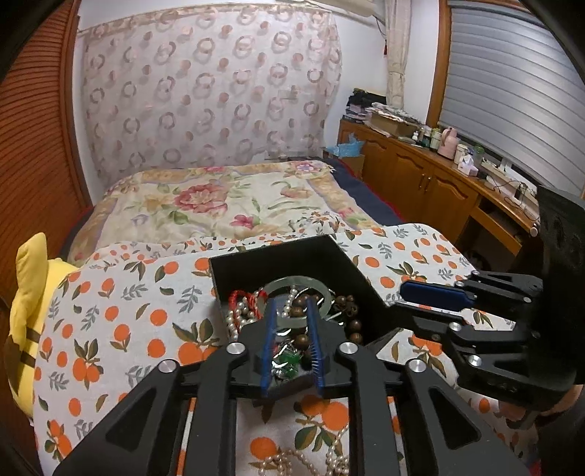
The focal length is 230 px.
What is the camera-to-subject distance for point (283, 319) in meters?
0.19

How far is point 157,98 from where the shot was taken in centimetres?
125.1

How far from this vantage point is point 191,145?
1.64 metres

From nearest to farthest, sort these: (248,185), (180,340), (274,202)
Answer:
(180,340) < (274,202) < (248,185)

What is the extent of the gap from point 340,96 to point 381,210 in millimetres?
1530

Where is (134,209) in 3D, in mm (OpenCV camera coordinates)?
(-687, -174, 794)

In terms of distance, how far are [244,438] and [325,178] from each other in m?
1.22

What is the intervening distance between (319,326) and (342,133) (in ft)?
7.53

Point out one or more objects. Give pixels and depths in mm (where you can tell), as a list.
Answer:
- black box (360, 282): 201 mm
- flowered cover (226, 205): 916 mm
- red cord (241, 298)
- yellow plush toy (26, 300)
- pale green bangle (292, 283)

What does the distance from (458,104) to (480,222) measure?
1066 millimetres

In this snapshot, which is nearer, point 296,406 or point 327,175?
point 296,406

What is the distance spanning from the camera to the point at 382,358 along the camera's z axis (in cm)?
19.2

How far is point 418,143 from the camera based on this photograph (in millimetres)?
1437

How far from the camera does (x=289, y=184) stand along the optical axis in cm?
112.5

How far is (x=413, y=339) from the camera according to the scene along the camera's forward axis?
20.9 cm

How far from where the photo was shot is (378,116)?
4.921 ft

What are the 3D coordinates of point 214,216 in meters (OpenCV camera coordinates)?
(-0.304, -0.128, 0.838)

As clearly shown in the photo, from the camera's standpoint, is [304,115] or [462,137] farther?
[304,115]
